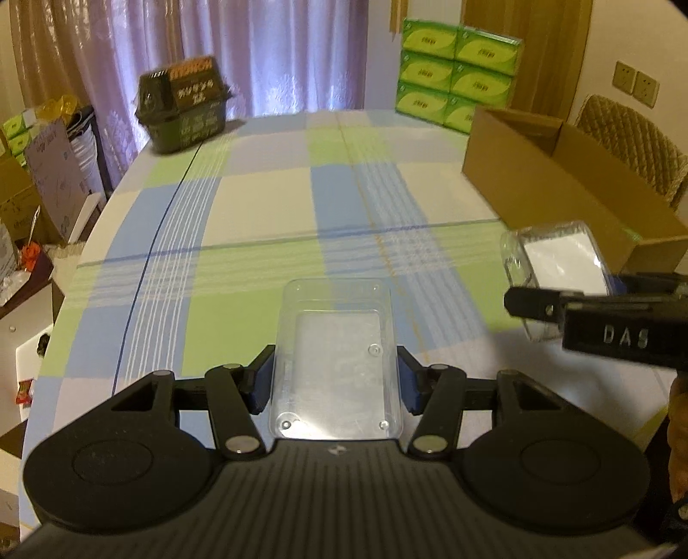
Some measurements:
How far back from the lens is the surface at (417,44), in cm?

56.4 cm.

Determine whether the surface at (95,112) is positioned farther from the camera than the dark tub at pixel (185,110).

Yes.

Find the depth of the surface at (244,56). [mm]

1202 mm.

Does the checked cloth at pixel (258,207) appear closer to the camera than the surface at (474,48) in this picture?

Yes.

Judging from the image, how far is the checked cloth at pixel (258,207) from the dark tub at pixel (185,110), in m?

0.283 m.

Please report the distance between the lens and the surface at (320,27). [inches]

45.3 in.

